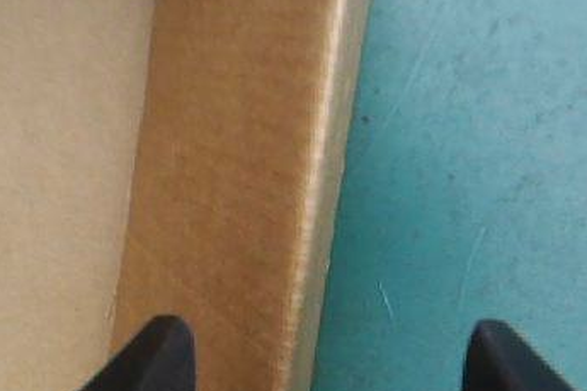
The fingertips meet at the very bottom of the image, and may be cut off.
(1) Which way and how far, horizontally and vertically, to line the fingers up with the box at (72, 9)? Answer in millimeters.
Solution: left 77; up 24
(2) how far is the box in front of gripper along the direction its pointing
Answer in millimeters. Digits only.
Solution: 155
